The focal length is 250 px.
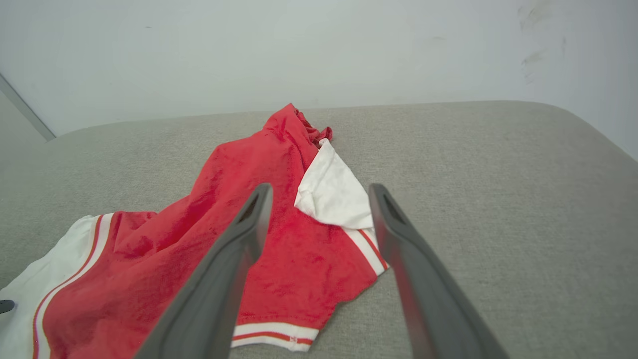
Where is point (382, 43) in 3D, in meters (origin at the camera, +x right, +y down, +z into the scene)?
(0.140, -0.288, 0.522)

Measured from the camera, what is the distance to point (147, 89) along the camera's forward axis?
2.210 feet

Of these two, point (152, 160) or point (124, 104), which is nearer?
point (152, 160)

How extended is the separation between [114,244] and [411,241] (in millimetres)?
291

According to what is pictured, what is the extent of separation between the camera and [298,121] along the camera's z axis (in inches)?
11.74

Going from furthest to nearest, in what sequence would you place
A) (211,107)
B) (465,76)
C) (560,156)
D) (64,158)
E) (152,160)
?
(211,107) → (465,76) → (64,158) → (152,160) → (560,156)

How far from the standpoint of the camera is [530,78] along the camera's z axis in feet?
1.699

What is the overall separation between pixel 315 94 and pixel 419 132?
0.339 meters

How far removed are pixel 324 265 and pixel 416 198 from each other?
122mm

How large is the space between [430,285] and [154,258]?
0.212 meters

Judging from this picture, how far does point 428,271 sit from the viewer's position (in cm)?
6.7

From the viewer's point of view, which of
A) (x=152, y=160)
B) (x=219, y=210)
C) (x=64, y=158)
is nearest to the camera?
(x=219, y=210)

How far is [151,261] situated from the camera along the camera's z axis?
0.636ft

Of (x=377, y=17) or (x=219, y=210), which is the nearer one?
(x=219, y=210)

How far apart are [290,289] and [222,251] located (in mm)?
141

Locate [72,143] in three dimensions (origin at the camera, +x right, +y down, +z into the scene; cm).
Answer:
(-51.2, -6.8, 49.0)

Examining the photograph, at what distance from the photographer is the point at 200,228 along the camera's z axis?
0.208 metres

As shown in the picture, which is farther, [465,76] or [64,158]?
[465,76]

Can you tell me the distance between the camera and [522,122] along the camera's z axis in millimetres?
348

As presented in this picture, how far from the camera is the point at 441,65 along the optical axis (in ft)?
1.745

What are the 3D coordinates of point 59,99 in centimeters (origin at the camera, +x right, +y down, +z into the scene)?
(-83.5, -24.7, 74.7)

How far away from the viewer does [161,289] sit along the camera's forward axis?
0.631 ft

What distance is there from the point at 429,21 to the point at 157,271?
23.76 inches
